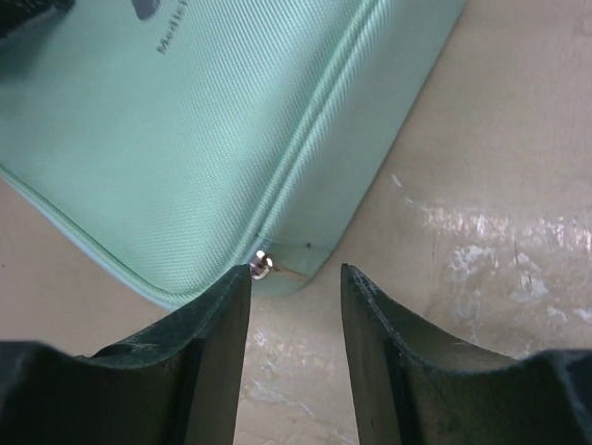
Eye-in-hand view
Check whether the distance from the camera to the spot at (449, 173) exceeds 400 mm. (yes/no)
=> no
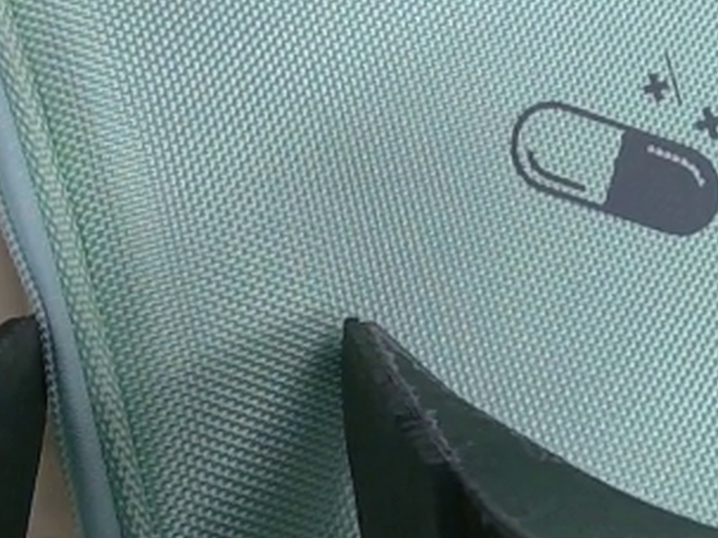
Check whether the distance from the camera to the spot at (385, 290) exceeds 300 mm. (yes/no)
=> no
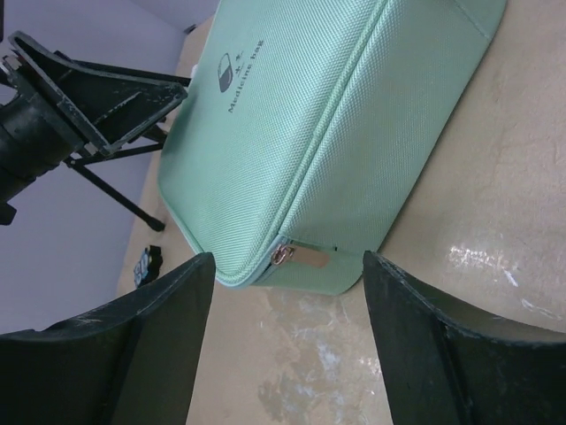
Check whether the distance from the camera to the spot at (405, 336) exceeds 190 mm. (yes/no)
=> no
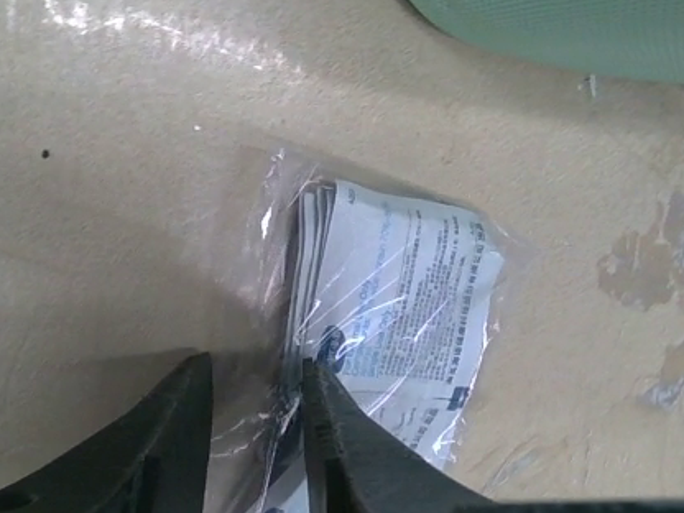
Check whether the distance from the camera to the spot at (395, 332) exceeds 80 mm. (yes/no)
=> yes
